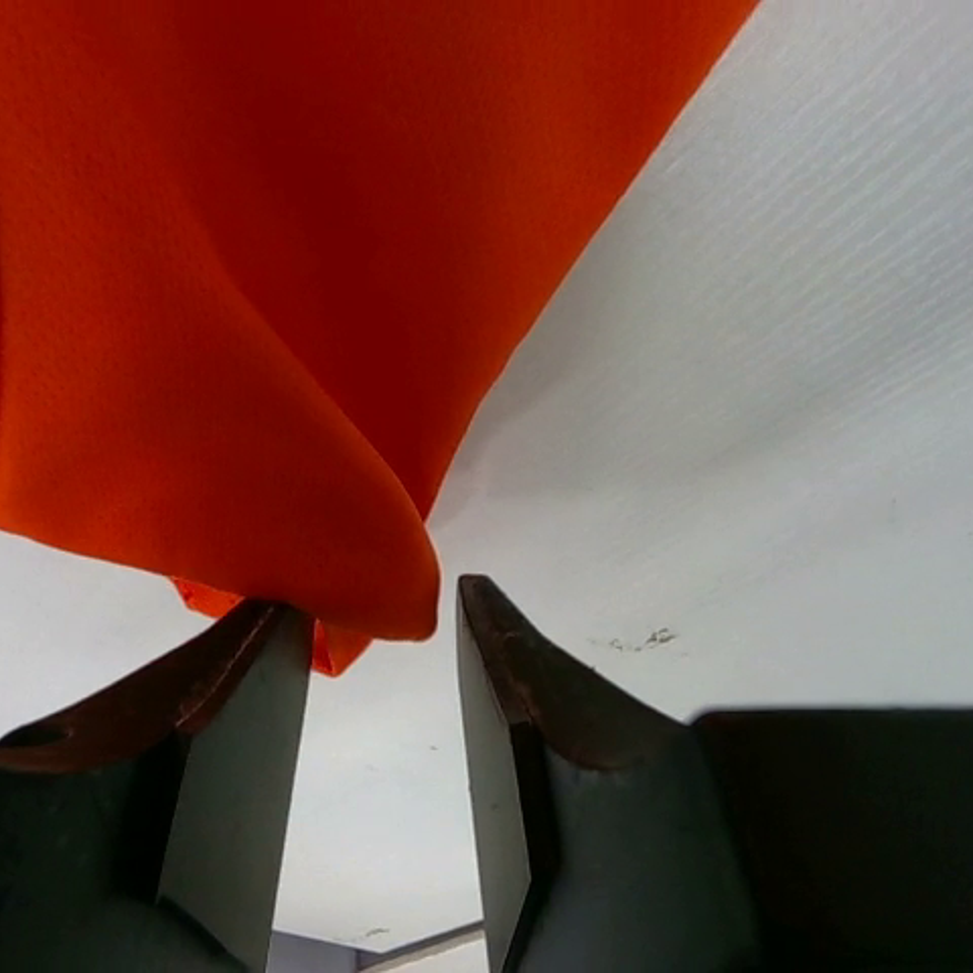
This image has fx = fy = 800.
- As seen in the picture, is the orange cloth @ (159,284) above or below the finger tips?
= Above
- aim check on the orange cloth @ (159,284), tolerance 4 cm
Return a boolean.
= False
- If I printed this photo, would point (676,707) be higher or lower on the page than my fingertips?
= Lower
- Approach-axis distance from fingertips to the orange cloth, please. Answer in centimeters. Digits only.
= 1.0
